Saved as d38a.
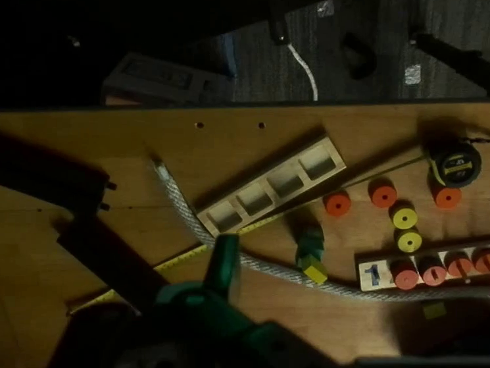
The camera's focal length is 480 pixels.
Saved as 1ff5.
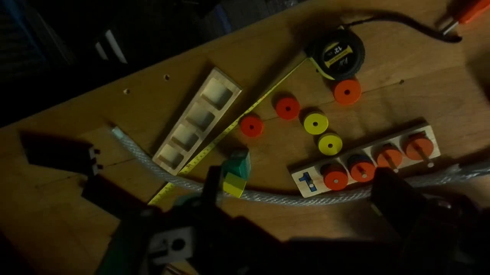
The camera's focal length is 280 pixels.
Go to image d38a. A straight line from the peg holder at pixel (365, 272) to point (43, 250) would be 49.0 cm long.
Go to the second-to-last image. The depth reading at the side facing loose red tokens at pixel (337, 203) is 67.8 cm.
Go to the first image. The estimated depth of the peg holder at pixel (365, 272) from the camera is 72.7 cm.
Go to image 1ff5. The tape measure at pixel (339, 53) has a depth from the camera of 35.9 cm.
